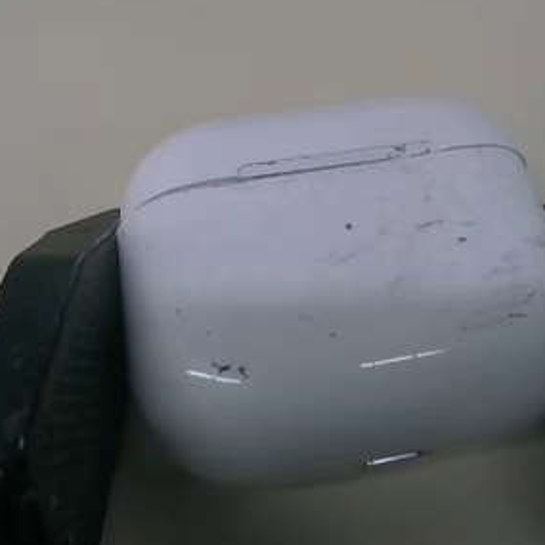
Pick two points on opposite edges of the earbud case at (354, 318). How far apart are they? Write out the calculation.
Real span: about 4.1 cm
Edge pixels: (334, 111), (369, 461)
Span in pixels = sqrt((369 - 334)^2 + (461 - 111)^2) = 352 px
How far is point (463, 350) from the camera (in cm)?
7.6
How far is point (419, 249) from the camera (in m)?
0.080
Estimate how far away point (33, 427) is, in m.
0.060
